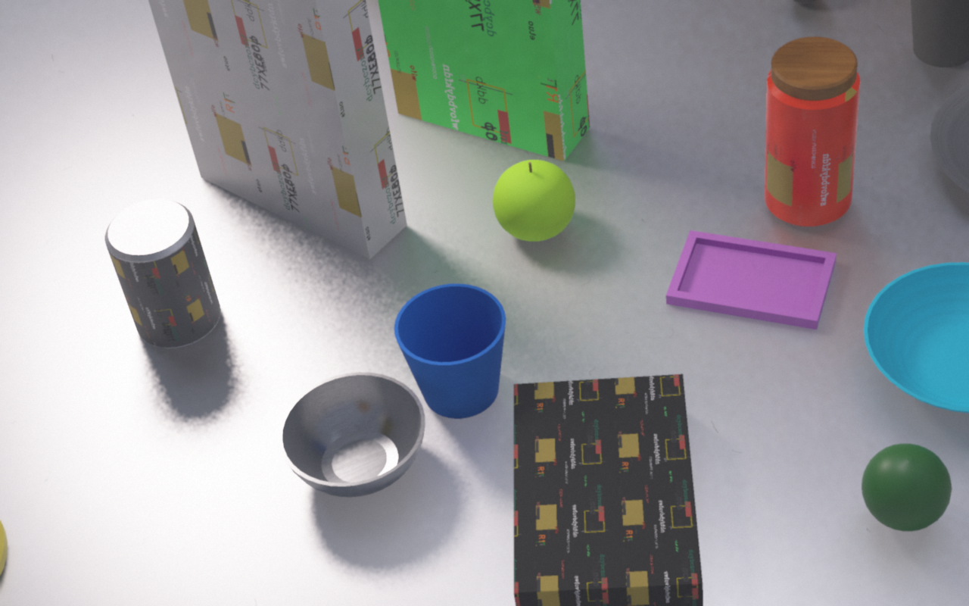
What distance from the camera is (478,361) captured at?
4.197 feet

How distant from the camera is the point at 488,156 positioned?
1556mm

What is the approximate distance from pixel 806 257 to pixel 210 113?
535 mm

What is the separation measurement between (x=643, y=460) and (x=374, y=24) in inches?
26.38

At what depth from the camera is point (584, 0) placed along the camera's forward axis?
5.614ft

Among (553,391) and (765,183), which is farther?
(765,183)

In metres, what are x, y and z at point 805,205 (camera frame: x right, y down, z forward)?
(0.272, -0.082, 1.423)

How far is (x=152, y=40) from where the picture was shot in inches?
68.49

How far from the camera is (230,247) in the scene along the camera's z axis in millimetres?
1505

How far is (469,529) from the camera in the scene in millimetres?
1259

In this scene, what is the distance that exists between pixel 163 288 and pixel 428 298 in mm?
221

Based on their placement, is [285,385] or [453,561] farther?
[285,385]

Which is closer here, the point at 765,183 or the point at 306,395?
the point at 306,395

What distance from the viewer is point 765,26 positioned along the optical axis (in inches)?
64.97

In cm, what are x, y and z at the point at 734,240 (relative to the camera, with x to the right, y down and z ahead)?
(21.3, -5.3, 143.0)

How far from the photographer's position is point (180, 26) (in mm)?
1427

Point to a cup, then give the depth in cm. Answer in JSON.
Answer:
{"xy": [450, 338], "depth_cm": 135.9}

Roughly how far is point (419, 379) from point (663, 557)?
0.25 metres

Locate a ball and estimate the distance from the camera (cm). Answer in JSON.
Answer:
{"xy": [906, 487], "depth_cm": 117.5}
